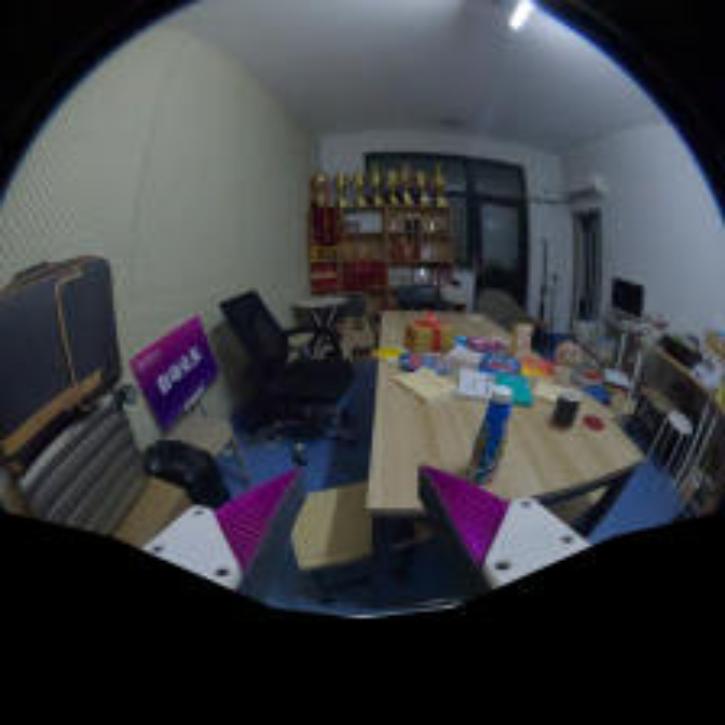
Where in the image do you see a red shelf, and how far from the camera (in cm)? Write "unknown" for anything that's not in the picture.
column 383, row 234, 342 cm

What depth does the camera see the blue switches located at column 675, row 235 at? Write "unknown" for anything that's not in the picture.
unknown

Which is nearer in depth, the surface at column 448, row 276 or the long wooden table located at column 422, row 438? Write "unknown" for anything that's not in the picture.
Closer: the long wooden table located at column 422, row 438

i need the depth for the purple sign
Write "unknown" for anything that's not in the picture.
I'd say 130 cm.

